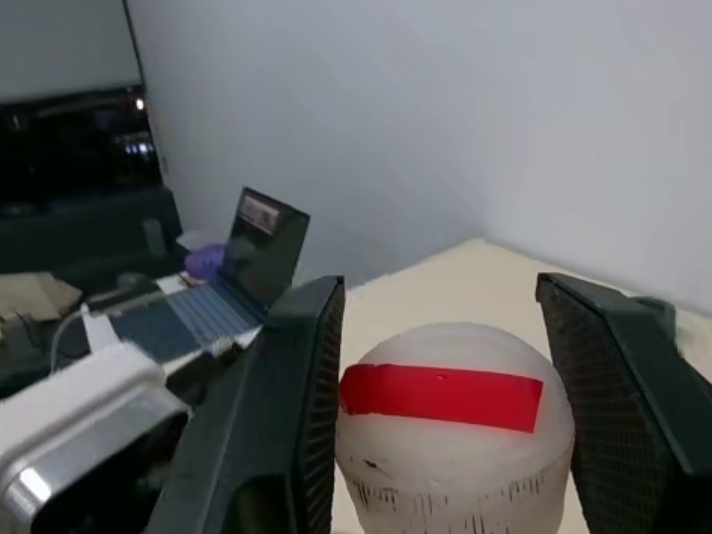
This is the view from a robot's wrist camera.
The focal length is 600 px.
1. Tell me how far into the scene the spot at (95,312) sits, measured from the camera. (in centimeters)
The camera is 115.3 centimeters from the spot at (95,312).
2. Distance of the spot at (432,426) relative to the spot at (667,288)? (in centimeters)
That's roughly 73.4 centimeters.
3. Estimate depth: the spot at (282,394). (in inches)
It's about 2.7 inches away.
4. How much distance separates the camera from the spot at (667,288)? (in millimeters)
The spot at (667,288) sits about 713 millimeters away.
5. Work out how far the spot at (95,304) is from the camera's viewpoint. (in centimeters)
Somewhere near 118.3 centimeters.
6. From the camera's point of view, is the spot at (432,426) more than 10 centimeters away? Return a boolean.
False
